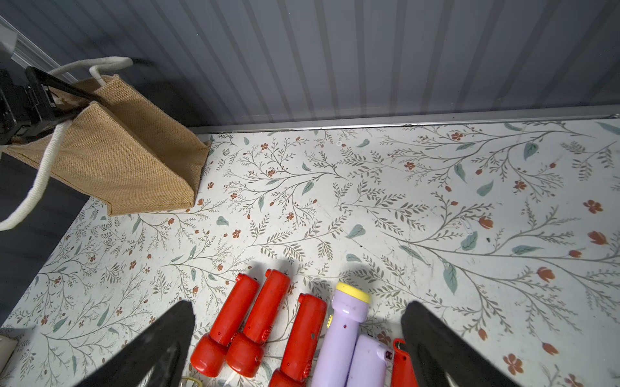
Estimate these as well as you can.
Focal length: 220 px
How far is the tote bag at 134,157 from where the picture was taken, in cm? Depth: 39.1 cm.
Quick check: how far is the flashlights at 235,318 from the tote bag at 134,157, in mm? It's about 316 mm.
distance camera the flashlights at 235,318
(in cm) Depth: 30.7 cm.
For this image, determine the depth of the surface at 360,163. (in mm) Around 402 mm.
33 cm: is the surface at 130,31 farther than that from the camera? yes
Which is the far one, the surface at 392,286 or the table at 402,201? It's the table at 402,201.
